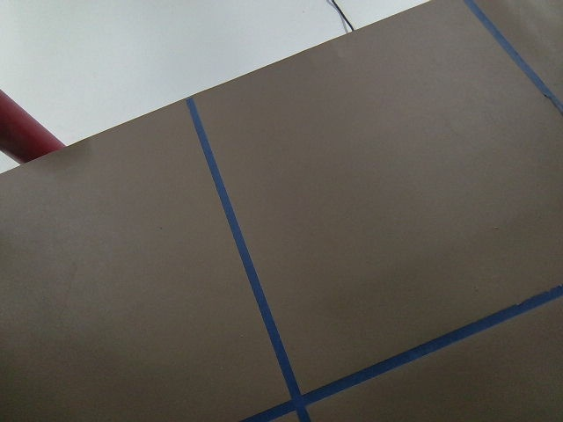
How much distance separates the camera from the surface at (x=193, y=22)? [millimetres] 756
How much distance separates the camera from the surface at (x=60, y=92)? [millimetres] 737
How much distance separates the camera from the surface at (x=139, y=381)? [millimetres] 419
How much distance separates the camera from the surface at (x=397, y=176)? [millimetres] 468
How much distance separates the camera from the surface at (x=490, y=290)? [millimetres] 408
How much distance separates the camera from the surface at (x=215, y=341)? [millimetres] 424
